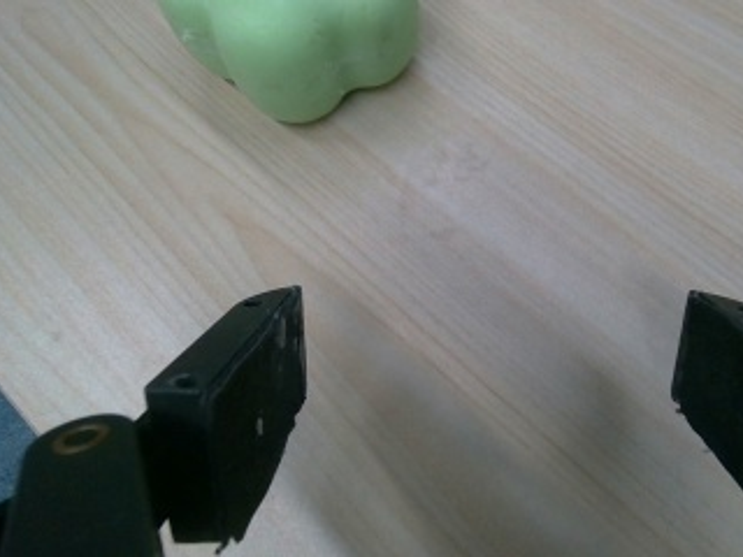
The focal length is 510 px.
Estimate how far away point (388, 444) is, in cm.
11.8
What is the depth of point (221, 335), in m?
0.07
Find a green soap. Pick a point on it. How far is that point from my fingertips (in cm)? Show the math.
Where the fingertips would meet: at (480, 307), depth ≈ 11.2 cm
Green soap: at (303, 52), depth ≈ 11.7 cm
Ahead = object depth − fingertip depth = 11.7 − 11.2 = 0.5 cm
Right of the fingertips ≈ -4.1 cm
Down from the fingertips ≈ -5.9 cm
Straight-line distance = √(ahead² + right² + down²) = √(0.5² + (-4.1)² + (-5.9)²) = 7.2 cm
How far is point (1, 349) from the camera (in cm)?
12.7
